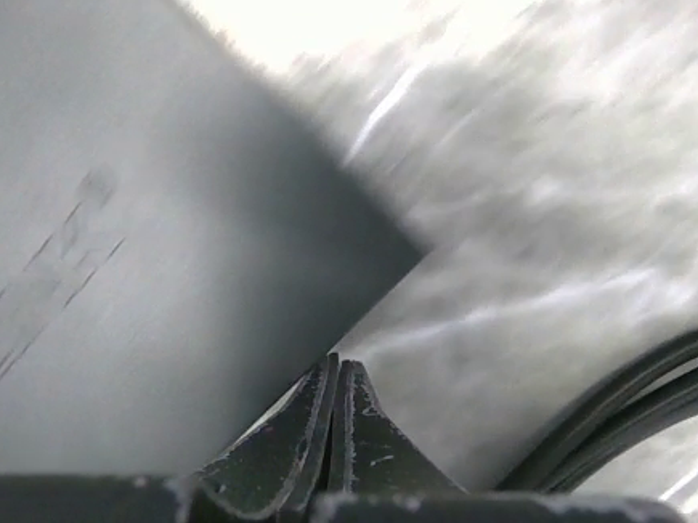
Need depth of the surface at 286,151 from the camera. Roughly is fine.
Close to 14 centimetres.

Estimate depth: the surface at 37,199. Roughly is fine.
Its depth is about 14 centimetres.

What's the camera depth reading for the surface at 214,320? Roughly is fine.
The surface at 214,320 sits about 15 centimetres away.

what depth is the surface at 233,2 at
Roughly is fine.
The surface at 233,2 sits about 14 centimetres away.

What is the true 3D distance from the surface at 233,2 to the surface at 615,39? Roughly is fine.
Approximately 8 centimetres.

Kindly provide the distance between the surface at 286,151 and the surface at 37,199. Roughly is fine.
They're about 6 centimetres apart.

